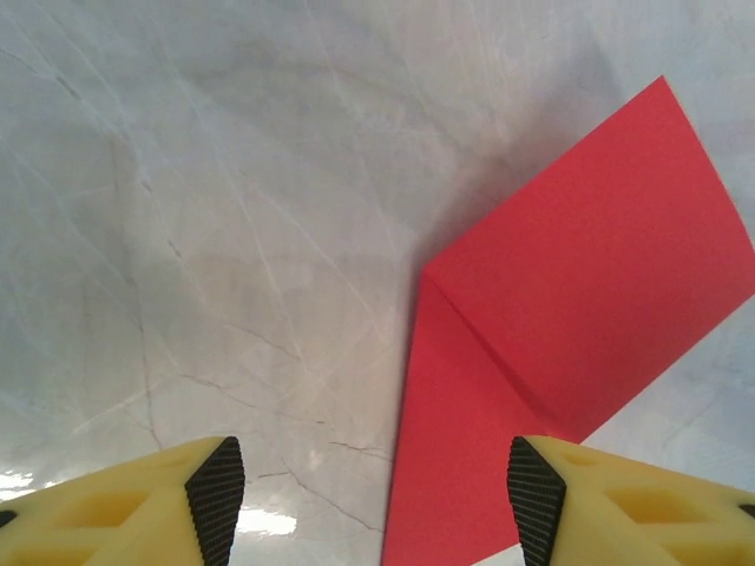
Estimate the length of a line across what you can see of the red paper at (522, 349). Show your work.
True span ≈ 15.9 cm
Edges: (391, 487), (706, 157)
Span in pixels = √((706 - 391)² + (487 - 157)²) = 456 px
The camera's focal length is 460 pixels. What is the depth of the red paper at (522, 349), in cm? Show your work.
Distance = focal length × true span / span in pixels = 460 × 15.9 / 456 = 16.0 cm
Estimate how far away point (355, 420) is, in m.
0.152
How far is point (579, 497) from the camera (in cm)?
6.5
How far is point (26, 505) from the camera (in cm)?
6.5
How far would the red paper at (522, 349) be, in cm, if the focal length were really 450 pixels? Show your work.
Distance = focal length × true span / span in pixels = 450 × 15.9 / 456 = 15.7 cm
